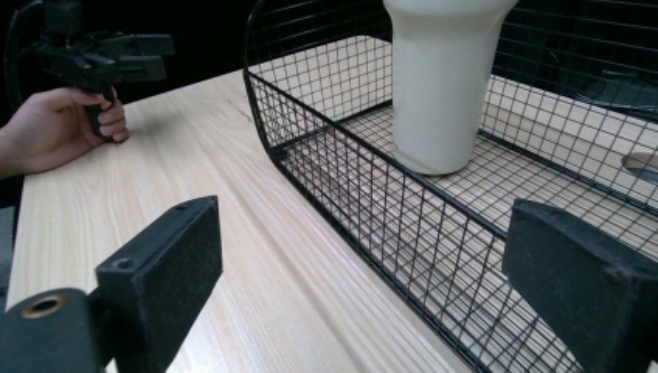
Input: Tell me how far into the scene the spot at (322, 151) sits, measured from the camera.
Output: about 0.380 m
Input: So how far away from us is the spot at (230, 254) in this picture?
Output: about 0.274 m
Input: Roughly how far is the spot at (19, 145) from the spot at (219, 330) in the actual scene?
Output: about 0.334 m
